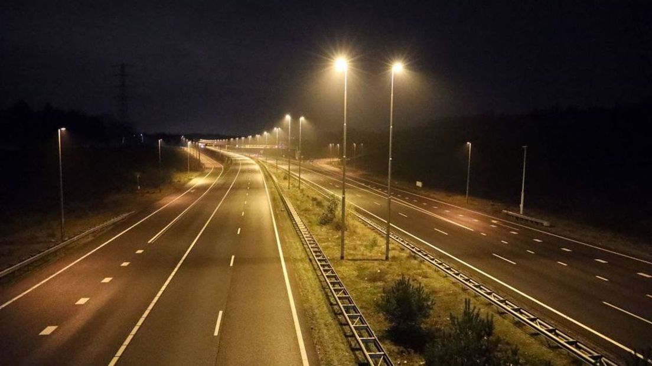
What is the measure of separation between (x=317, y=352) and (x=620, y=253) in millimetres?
25556

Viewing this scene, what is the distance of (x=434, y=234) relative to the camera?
3594 cm

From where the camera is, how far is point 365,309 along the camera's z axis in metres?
18.2

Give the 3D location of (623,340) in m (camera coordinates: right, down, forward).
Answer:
(9.91, 5.25, 15.95)

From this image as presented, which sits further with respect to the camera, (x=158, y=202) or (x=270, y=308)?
(x=158, y=202)

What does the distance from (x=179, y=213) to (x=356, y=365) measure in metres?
33.6

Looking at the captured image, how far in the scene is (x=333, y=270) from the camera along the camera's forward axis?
21672 mm

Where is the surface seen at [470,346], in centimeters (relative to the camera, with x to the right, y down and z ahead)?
(347, 394, 1151)

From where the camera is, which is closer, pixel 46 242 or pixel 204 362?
pixel 204 362

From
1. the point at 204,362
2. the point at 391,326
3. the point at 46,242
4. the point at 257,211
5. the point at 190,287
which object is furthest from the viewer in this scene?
the point at 257,211

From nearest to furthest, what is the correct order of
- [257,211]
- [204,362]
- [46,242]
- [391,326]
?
[204,362]
[391,326]
[46,242]
[257,211]

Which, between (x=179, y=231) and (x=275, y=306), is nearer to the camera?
(x=275, y=306)

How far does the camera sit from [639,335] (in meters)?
16.5

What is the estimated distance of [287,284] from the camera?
20.7m

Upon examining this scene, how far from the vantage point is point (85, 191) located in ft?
237

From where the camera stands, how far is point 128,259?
25.3 metres

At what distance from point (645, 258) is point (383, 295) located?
2002 cm

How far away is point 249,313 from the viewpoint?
55.6ft

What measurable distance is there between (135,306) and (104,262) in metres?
8.16

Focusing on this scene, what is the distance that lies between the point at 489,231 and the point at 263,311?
84.2 ft

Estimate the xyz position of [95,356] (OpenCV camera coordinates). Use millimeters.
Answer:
(-6326, 4771, 13125)

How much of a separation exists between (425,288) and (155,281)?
38.8 ft

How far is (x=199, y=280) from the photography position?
69.7ft
